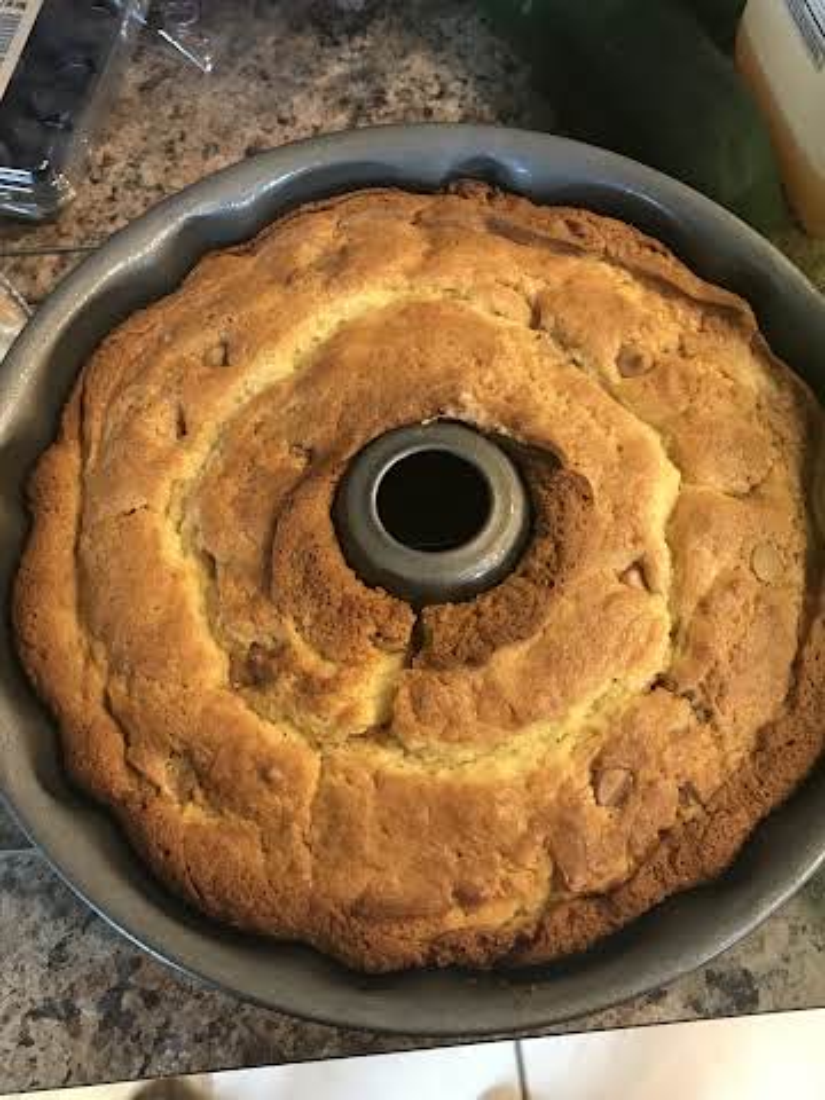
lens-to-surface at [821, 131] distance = 75.4cm
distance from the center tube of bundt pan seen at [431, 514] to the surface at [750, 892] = 14.6cm
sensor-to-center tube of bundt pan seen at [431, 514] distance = 63.3cm
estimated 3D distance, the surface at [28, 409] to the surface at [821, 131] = 30.4cm
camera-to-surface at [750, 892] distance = 59.8cm
